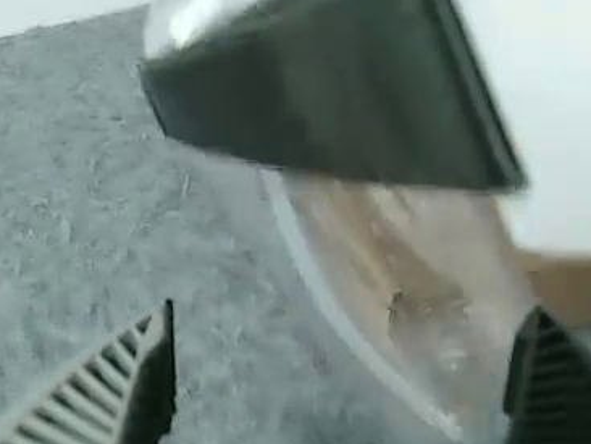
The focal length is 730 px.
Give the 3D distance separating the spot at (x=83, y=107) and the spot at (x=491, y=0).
~30.7 centimetres
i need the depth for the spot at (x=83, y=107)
~35.2 centimetres
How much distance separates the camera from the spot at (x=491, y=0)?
~7.3 centimetres
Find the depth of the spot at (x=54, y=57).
~37.7 centimetres
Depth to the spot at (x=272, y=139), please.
~10.6 centimetres
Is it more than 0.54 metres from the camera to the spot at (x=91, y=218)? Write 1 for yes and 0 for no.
0
